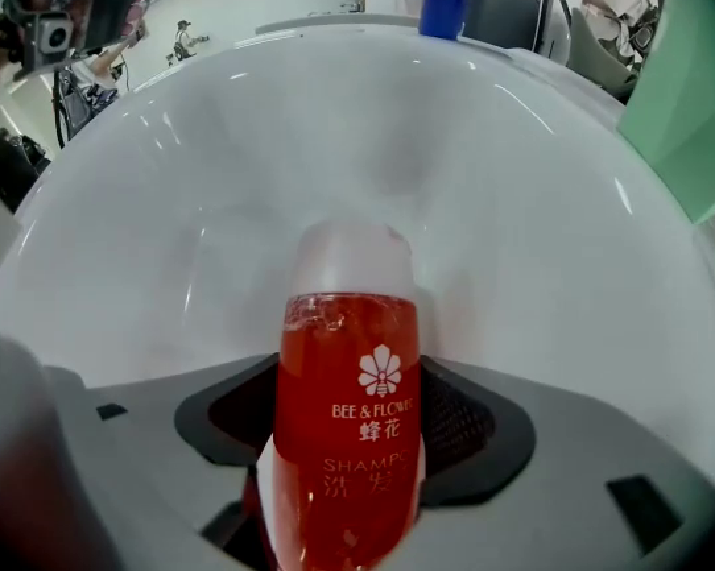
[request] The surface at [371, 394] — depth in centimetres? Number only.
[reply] 6.4
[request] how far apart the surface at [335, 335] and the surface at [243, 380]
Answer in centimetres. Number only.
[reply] 3.8
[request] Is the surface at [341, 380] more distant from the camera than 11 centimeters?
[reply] nope
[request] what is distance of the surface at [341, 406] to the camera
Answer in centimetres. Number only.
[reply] 6.2
